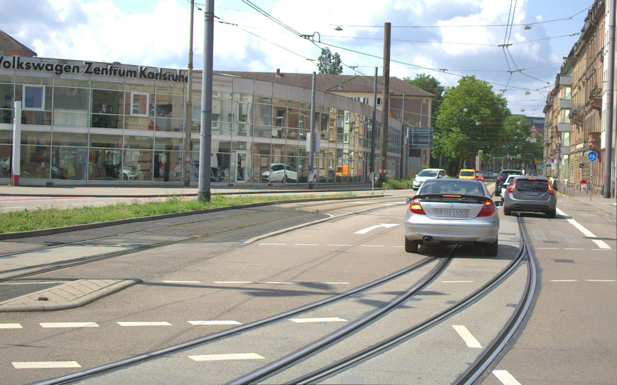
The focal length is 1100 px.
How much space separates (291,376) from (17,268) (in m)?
7.59

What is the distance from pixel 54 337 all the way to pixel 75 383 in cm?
196

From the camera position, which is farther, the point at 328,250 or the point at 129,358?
the point at 328,250

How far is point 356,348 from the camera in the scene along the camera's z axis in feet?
30.3

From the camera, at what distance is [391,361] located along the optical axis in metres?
8.61

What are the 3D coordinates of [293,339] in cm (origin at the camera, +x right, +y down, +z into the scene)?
(-11, 129, 950)

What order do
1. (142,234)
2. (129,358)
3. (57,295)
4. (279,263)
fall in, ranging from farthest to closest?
1. (142,234)
2. (279,263)
3. (57,295)
4. (129,358)

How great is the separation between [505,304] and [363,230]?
461 inches

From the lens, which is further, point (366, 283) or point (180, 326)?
point (366, 283)

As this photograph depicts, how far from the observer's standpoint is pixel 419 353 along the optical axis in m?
9.08

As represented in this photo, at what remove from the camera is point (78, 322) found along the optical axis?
10.1m

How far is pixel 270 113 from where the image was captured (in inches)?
2997

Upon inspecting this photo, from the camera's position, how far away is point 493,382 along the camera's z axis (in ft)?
26.2

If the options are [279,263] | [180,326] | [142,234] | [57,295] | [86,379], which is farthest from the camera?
[142,234]

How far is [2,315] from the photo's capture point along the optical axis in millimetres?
10309

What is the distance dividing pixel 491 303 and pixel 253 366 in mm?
4851

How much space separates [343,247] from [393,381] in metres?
11.8

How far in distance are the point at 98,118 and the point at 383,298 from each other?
53896 millimetres

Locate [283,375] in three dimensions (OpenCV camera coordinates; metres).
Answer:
(-0.17, 1.36, 8.01)

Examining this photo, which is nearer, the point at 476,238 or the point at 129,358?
the point at 129,358

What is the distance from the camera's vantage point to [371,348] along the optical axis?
9273 mm

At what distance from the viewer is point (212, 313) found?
1104 cm

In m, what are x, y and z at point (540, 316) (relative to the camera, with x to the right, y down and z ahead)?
(2.47, 1.34, 11.63)
